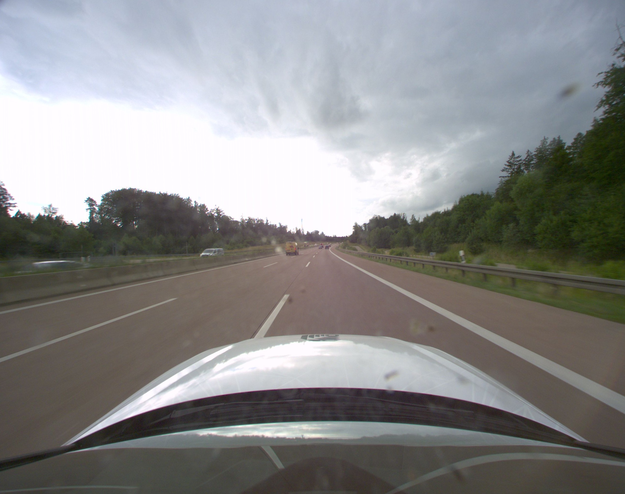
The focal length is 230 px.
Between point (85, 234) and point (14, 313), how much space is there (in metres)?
69.9

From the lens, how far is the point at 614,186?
2815 centimetres

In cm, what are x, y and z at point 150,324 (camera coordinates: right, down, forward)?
(-339, 158, 477)

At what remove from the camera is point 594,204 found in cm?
2791

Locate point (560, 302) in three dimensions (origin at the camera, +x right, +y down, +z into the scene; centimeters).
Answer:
(597, 136, 573)

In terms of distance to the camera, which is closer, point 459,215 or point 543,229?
point 543,229

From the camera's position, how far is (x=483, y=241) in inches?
2095

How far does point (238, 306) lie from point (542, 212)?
142 feet

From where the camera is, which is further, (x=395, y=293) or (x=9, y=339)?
(x=395, y=293)

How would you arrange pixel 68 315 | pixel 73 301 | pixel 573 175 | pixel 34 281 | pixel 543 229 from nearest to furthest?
pixel 68 315
pixel 73 301
pixel 34 281
pixel 543 229
pixel 573 175

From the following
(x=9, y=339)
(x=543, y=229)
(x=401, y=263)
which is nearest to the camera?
(x=9, y=339)

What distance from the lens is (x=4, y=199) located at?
6154 centimetres

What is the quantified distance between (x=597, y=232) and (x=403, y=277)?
29711 mm

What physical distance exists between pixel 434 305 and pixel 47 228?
250ft

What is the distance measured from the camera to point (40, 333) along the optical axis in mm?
4404

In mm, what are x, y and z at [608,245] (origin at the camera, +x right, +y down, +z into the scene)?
(31086, -38, 24956)

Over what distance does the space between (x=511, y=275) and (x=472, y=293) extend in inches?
60.9

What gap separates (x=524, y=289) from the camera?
287 inches

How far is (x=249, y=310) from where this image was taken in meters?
5.79

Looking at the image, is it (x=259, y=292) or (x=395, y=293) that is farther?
(x=259, y=292)

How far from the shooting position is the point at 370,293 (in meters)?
7.53

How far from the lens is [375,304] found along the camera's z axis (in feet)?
20.0

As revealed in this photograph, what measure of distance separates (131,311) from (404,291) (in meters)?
7.86
